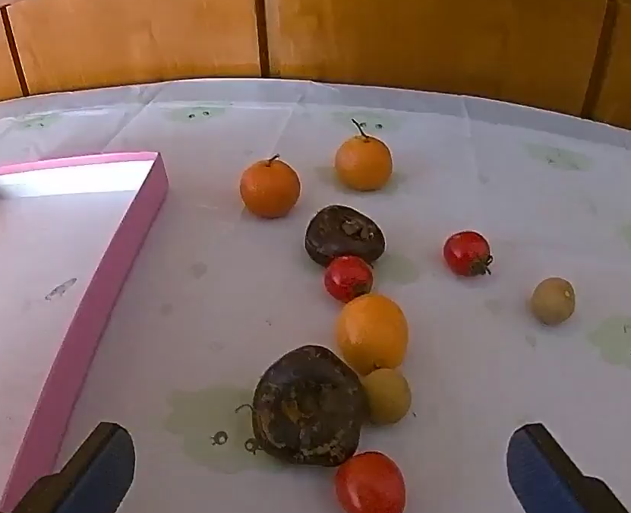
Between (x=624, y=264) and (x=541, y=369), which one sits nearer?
(x=541, y=369)

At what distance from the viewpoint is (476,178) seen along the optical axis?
1.151 feet

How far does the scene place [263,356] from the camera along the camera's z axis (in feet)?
0.752

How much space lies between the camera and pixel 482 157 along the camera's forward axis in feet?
1.229

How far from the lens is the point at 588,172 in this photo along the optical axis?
1.203 feet

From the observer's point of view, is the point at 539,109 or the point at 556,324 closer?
the point at 556,324

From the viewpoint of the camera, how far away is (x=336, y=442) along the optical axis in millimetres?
174

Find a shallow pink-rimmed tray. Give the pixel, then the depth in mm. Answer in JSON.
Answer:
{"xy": [87, 321], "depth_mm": 217}

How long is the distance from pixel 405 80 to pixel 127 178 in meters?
0.330

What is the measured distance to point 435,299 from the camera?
0.848ft

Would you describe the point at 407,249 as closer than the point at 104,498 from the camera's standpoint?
No

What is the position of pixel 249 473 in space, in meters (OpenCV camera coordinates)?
(-0.028, 0.091, 0.182)

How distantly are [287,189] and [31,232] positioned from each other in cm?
19.4

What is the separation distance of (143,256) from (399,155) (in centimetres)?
21.6

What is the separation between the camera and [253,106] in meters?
0.444

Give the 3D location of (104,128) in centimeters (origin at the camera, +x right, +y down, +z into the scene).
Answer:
(-21.2, -13.1, 42.7)

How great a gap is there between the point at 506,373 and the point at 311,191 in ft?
0.611

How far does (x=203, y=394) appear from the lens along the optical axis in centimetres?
21.2
